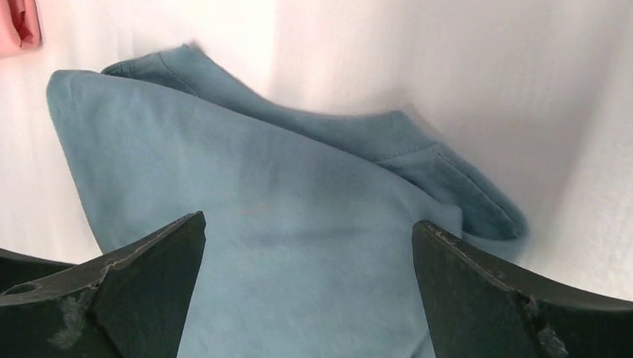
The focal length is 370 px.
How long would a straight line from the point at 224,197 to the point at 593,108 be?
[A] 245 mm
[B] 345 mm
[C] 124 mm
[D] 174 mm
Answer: D
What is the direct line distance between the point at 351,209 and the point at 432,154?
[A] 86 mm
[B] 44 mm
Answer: B
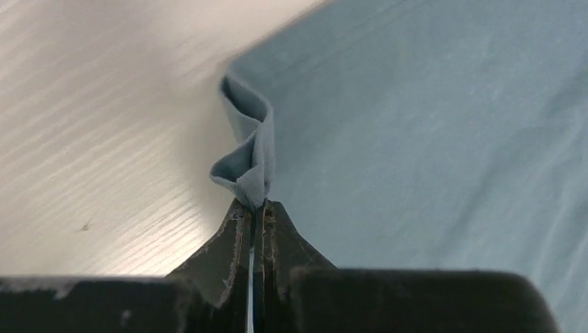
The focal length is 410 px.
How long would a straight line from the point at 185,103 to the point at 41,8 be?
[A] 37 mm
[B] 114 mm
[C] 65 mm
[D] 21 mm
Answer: C
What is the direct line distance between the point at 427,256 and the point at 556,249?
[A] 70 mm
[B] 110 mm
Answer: B
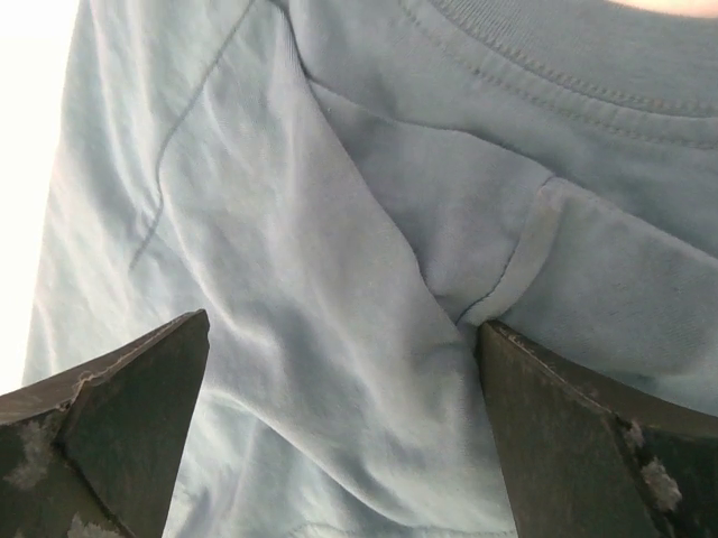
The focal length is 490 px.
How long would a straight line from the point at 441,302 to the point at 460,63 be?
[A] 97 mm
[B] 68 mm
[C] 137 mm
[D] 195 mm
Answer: B
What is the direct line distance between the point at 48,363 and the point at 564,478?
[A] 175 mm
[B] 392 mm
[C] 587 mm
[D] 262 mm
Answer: D
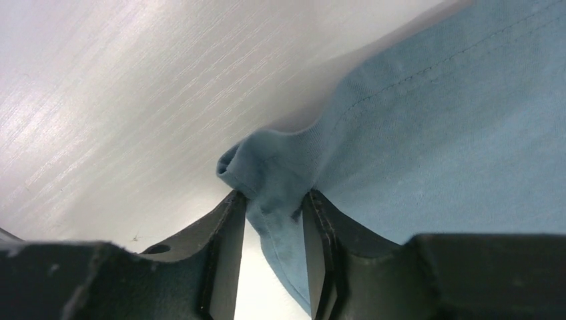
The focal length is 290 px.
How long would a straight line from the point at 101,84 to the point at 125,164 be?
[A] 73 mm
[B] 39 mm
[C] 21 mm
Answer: B
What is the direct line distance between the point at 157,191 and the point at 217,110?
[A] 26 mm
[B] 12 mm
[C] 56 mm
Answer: C
